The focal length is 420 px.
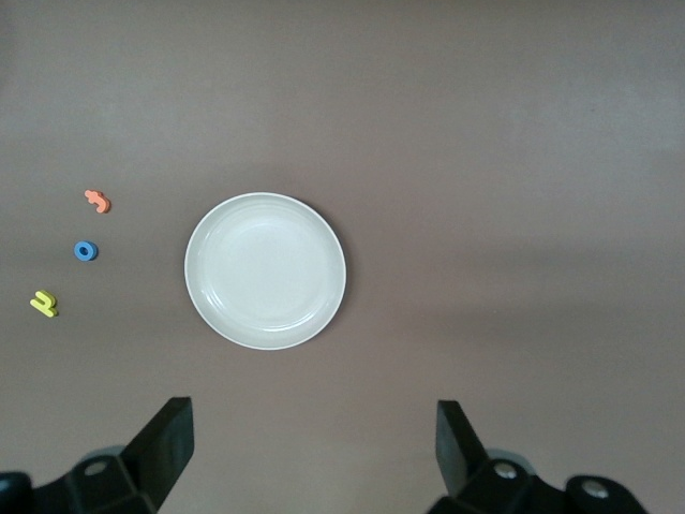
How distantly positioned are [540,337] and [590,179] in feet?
0.678

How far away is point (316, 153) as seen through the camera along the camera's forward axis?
0.501 metres

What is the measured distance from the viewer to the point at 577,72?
47.0cm

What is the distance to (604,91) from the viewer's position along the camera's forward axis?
18.61 inches

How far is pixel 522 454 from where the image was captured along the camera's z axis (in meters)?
0.574

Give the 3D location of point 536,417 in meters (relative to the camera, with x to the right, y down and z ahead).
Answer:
(0.266, 0.220, 0.562)

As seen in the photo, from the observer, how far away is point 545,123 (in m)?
0.483

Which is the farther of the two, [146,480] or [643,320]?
[643,320]

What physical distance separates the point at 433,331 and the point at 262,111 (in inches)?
13.73

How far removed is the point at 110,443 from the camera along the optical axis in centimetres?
59.9

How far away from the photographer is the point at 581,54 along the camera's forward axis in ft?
1.527

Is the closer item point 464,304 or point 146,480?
point 146,480

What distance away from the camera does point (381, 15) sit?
18.35 inches

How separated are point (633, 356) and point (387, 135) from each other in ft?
1.416

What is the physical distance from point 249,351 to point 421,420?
25.5cm

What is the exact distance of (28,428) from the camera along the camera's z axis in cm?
59.8

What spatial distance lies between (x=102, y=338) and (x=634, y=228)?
2.315 feet

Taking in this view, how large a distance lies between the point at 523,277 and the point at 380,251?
0.608 ft

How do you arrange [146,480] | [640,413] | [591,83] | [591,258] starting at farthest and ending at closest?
[640,413] → [591,258] → [591,83] → [146,480]

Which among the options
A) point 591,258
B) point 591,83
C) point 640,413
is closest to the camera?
point 591,83

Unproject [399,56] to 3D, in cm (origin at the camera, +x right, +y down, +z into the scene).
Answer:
(6.5, -23.0, 47.4)

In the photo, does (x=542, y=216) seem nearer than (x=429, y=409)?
Yes

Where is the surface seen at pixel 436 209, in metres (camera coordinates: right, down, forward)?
(0.116, -0.058, 0.509)
